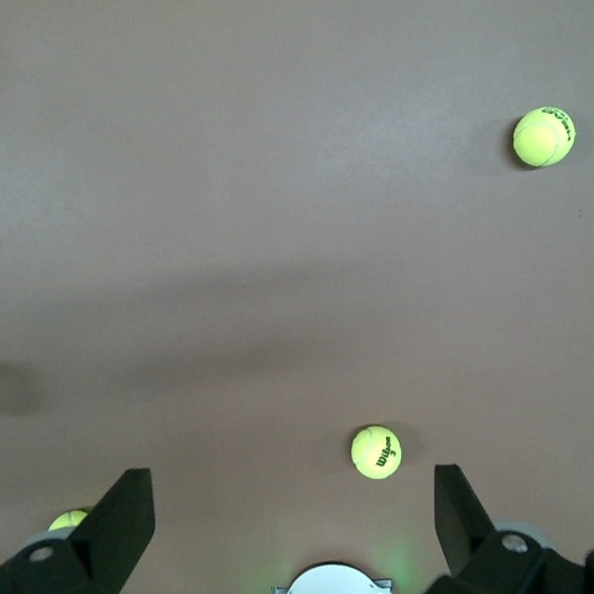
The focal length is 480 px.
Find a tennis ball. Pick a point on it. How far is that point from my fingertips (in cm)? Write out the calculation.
Where the fingertips would meet: pixel (294, 473), depth ~ 16.4 cm
Tennis ball: pixel (543, 136), depth ~ 54.6 cm
Ahead = object depth - fingertip depth = 54.6 - 16.4 = 38.2 cm
Right of the fingertips ~ 26.1 cm
Down from the fingertips ~ -24.6 cm
Total distance = sqrt(ahead**2 + right**2 + down**2) = sqrt(38.2**2 + 26.1**2 + (-24.6)**2) = 52.4 cm
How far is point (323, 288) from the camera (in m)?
0.642
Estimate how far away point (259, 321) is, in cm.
65.3
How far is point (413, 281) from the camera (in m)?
0.638
